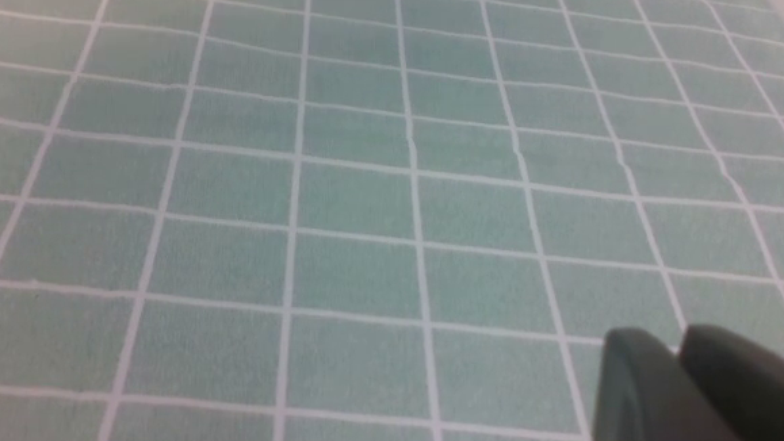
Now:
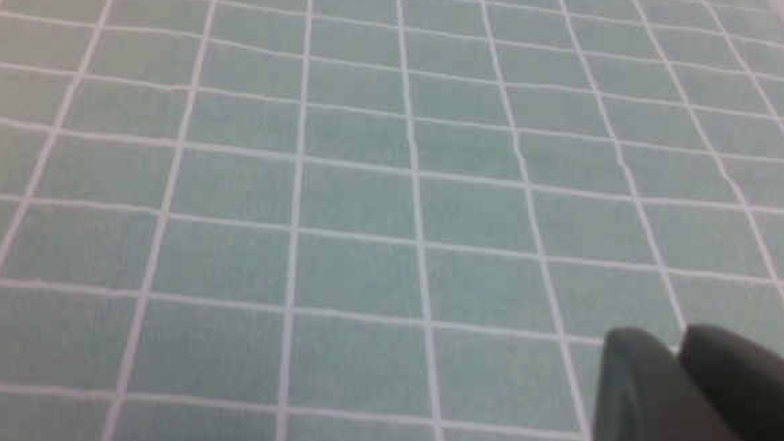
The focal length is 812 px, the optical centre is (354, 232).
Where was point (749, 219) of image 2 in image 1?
[750, 218]
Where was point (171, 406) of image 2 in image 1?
[168, 408]
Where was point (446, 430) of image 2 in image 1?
[445, 432]
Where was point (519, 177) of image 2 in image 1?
[518, 177]
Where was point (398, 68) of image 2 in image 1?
[397, 67]
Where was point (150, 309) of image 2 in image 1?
[147, 310]
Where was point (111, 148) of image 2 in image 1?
[108, 147]
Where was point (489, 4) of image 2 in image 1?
[488, 3]
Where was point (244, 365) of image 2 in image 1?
[241, 367]
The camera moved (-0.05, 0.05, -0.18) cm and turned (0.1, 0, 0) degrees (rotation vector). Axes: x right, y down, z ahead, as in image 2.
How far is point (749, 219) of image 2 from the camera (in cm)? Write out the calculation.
Match in image 1: (750, 218)
Lens distortion: small
Corrected for the turn = (750, 218) rotated by (-0.1, 0, 0) degrees = (750, 219)
Disparity in x = 750 - 749 = 1 px, too small to triangulate
Depth: about 34.2 cm
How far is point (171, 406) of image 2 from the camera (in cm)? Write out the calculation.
Match in image 1: (168, 408)
Lens distortion: small
Corrected for the turn = (168, 408) rotated by (-0.1, 0, 0) degrees = (168, 409)
Disparity in x = 168 - 171 = -3 px, too small to triangulate
Depth: about 23.0 cm
